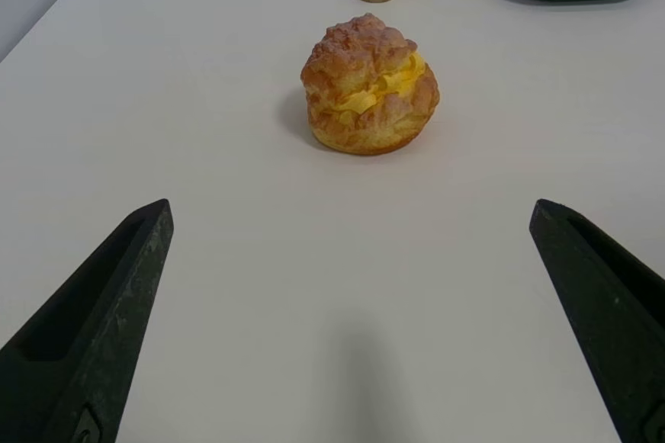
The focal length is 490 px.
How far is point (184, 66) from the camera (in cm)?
36.0
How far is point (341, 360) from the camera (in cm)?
18.9
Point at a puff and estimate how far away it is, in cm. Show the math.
Position in the image: (367, 74)
Endpoints: (342, 23), (391, 150)
Size in pixels = sqrt((391 - 342)^2 + (150 - 23)^2) = 136 px
Physical size: about 7.4 cm
Depth = focal length * physical size / size in pixels = 490 * 7.4 / 136 = 26.7 cm
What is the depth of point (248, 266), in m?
0.224
